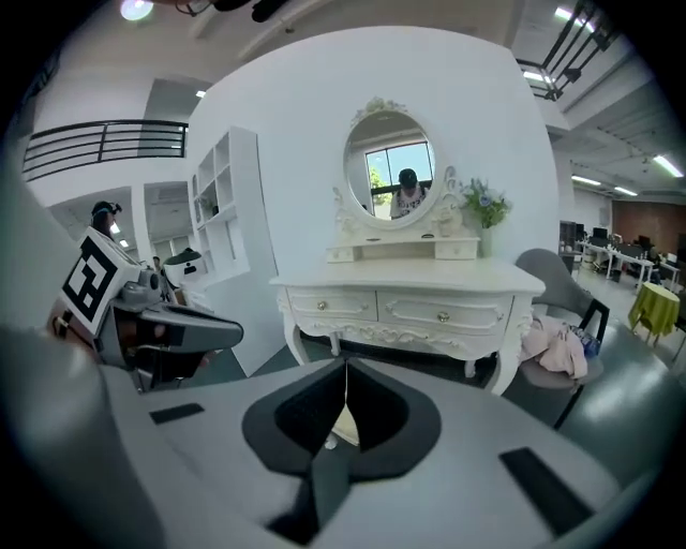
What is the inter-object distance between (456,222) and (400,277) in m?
0.447

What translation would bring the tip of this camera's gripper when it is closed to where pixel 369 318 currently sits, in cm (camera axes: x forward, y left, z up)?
(46.3, -8.9, -10.3)

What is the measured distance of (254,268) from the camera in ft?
3.927

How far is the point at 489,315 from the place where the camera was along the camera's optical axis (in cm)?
35.6

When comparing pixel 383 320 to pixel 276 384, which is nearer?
pixel 276 384

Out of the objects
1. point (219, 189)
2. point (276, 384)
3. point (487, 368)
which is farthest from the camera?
point (219, 189)

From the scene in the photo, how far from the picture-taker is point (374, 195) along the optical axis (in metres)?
0.833

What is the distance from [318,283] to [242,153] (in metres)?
1.315

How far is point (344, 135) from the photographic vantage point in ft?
2.464

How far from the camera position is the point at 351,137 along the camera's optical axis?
75.1cm

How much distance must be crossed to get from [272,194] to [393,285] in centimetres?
118.8

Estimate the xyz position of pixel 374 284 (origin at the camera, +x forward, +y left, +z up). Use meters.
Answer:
(0.507, -0.089, -0.029)

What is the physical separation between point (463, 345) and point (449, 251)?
0.391 metres

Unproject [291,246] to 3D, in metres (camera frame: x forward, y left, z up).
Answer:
(1.196, 0.423, 0.226)

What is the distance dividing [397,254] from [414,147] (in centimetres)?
56.8

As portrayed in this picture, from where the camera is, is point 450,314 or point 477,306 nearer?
point 477,306

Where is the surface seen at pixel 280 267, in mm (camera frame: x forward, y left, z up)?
(1326, 562, 69)

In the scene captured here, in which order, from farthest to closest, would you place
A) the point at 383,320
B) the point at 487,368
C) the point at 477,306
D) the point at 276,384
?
the point at 487,368 > the point at 383,320 > the point at 477,306 > the point at 276,384

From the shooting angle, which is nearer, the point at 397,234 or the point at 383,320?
the point at 383,320

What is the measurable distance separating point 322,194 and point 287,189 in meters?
0.320

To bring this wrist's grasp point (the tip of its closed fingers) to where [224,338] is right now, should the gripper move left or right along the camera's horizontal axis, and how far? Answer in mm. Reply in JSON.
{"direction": "left", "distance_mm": 116}

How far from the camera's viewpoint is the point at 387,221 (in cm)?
81.4

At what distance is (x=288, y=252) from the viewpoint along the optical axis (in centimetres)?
122.6

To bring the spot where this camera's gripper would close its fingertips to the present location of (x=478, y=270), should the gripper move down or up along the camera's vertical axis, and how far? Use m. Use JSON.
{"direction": "up", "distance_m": 0.070}

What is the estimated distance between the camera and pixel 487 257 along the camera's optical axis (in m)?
0.588

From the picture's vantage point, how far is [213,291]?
927mm

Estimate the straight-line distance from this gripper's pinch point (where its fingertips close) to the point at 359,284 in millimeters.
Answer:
427
